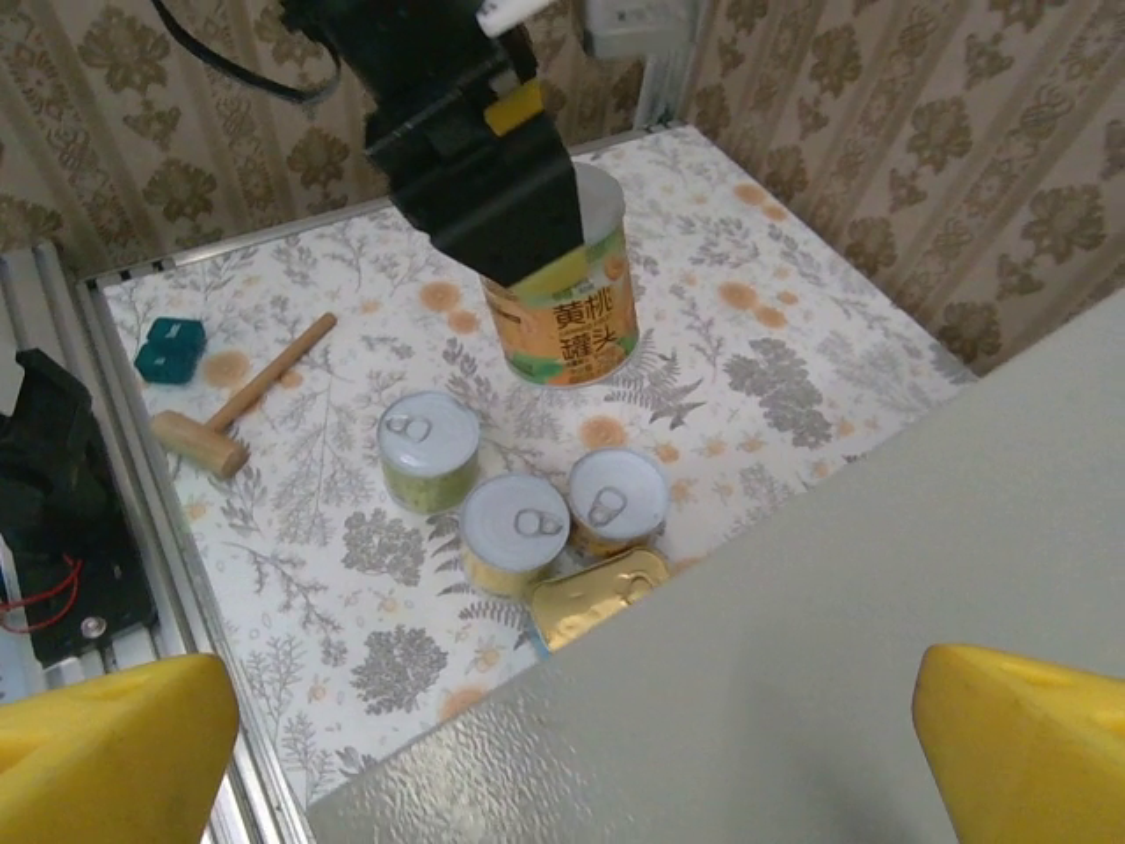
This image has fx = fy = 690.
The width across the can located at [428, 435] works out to 70mm.
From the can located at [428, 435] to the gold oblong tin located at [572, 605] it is 161mm.
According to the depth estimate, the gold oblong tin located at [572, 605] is 451mm from the camera.
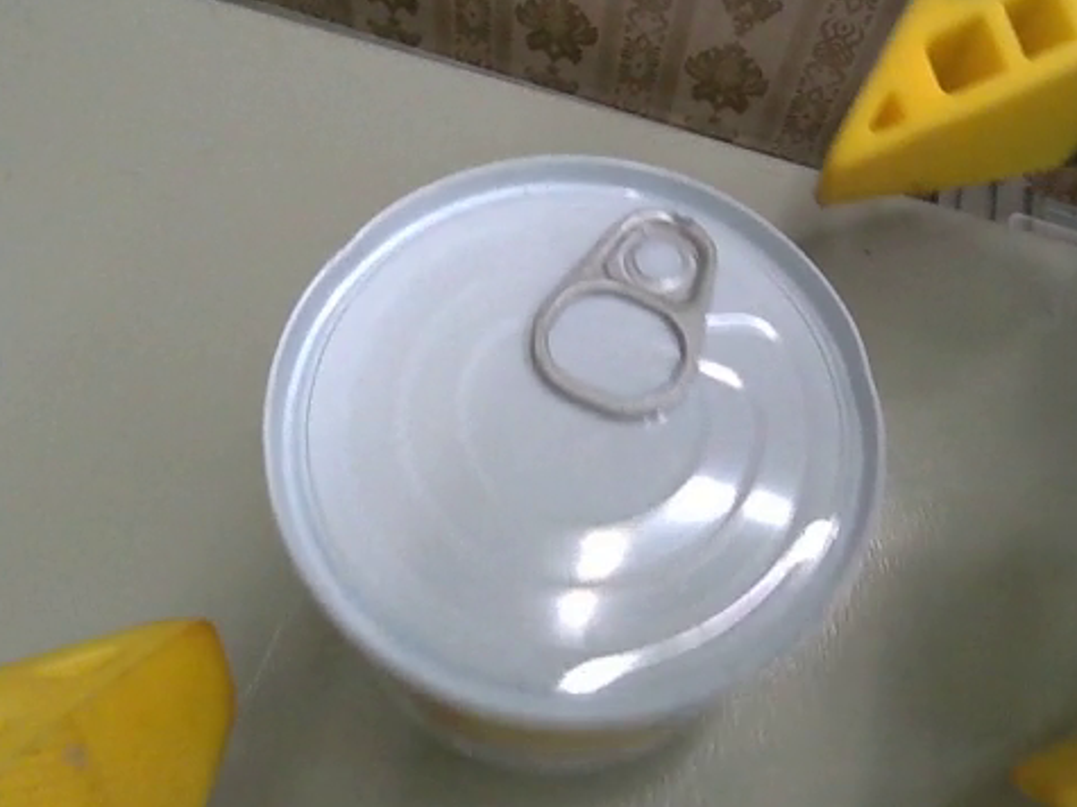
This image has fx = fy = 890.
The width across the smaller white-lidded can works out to 75mm.
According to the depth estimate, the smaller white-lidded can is 107mm from the camera.
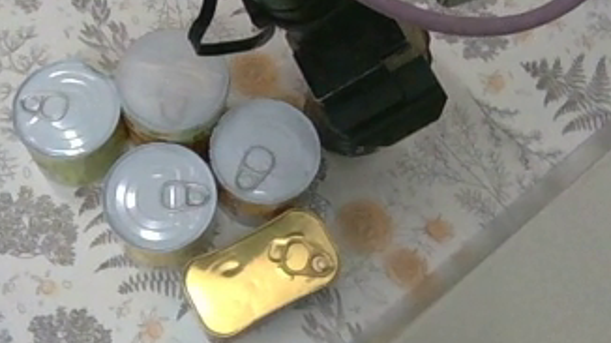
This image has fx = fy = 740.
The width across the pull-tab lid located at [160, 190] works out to 73mm.
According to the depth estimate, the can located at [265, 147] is 494mm from the camera.
